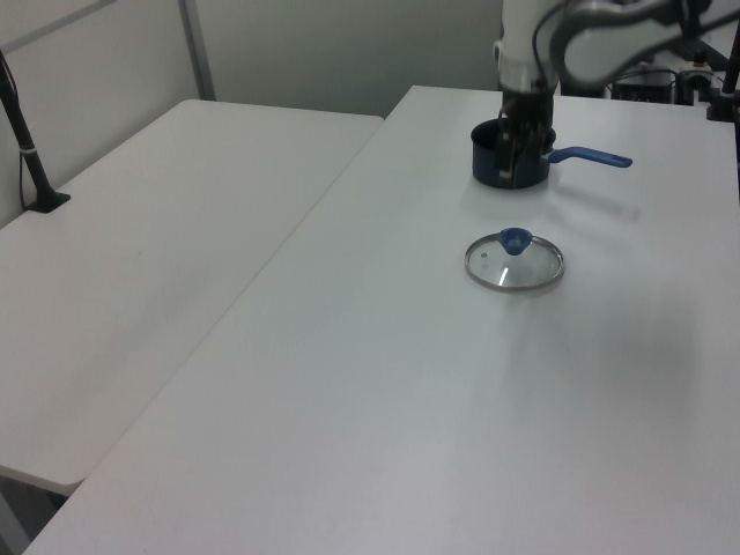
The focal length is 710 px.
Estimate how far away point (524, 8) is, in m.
0.929
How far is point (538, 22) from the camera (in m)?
0.936
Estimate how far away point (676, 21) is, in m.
0.816
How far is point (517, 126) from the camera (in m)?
1.060
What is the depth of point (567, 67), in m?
0.878
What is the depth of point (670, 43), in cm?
83.6
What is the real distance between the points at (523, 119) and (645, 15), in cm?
25.5
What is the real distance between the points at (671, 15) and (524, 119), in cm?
27.1
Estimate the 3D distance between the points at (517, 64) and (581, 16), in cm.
14.4
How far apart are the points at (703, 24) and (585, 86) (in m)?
0.147
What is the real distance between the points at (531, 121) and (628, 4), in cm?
21.4
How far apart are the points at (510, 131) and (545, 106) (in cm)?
6.3
